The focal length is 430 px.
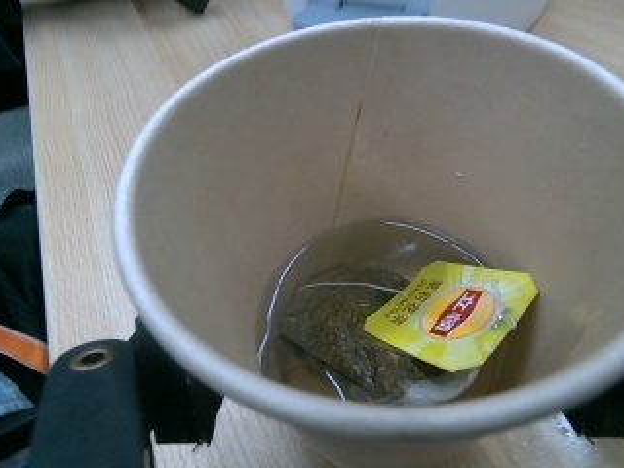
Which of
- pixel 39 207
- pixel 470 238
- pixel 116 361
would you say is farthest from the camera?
pixel 39 207

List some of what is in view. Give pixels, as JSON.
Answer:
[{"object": "wet teabag", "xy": [348, 330]}, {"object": "yellow tag", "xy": [453, 314]}]

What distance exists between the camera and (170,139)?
3.07 inches

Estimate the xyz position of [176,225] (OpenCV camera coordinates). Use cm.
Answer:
(-2.4, -0.2, 7.8)

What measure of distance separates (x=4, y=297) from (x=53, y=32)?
8.45 inches

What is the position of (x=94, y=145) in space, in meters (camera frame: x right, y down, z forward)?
(-0.113, -0.046, 0.228)

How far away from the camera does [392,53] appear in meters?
0.093

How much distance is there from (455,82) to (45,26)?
373 millimetres

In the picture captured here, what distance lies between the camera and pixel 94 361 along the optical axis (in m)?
0.066

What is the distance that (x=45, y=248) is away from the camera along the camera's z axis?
18.1cm

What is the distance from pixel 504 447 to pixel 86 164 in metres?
0.215

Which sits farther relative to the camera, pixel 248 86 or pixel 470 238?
pixel 470 238

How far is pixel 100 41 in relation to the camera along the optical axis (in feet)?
1.038

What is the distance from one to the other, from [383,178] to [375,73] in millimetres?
31

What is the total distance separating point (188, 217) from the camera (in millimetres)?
82

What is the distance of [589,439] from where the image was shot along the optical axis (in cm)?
10.4

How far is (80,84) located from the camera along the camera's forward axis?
275 mm

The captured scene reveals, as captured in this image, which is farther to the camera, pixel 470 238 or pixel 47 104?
pixel 47 104
